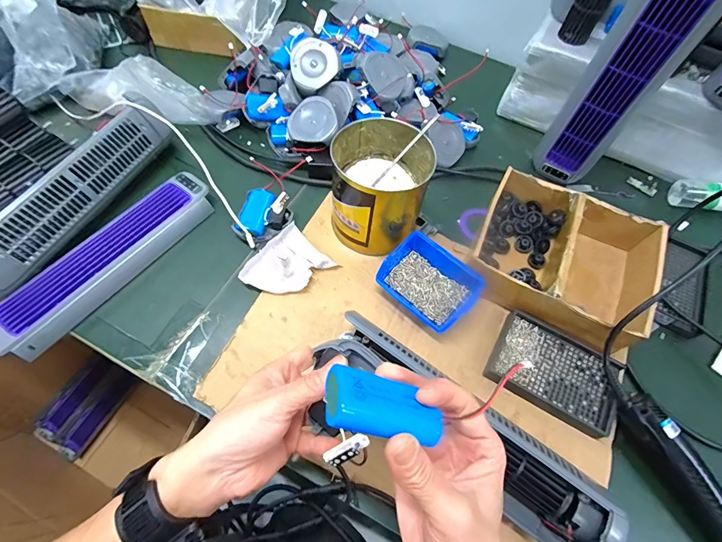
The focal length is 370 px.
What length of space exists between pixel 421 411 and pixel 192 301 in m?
0.344

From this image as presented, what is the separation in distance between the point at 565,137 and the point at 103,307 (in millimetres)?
653

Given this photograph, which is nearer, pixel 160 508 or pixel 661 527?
pixel 160 508

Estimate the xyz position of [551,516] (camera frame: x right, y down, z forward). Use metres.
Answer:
(0.173, 0.223, 0.334)

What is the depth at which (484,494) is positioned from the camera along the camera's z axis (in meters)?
0.212

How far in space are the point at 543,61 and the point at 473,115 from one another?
119 mm

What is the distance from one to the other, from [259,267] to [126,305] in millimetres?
163

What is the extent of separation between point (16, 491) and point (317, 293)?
73.4 centimetres

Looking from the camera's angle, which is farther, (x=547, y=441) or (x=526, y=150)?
(x=526, y=150)

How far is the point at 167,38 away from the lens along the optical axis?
2.187 feet

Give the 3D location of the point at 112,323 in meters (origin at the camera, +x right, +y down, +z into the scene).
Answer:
(-0.290, 0.061, 0.429)

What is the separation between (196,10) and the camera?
0.630 metres

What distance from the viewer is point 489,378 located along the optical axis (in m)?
0.419

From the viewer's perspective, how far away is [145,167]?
0.540 m

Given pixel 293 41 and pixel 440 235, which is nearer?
pixel 440 235

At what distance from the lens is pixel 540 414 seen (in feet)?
1.356

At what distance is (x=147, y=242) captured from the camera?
0.464 m

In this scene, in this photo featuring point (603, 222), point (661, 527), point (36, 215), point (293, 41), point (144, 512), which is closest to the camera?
point (144, 512)

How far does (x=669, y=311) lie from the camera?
0.472 m

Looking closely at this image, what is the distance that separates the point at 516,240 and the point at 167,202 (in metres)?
0.486

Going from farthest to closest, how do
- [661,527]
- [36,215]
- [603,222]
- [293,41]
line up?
[293,41] → [603,222] → [36,215] → [661,527]

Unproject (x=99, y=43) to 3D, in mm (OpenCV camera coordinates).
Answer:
(-452, -393, 636)

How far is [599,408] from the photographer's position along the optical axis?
1.326 feet
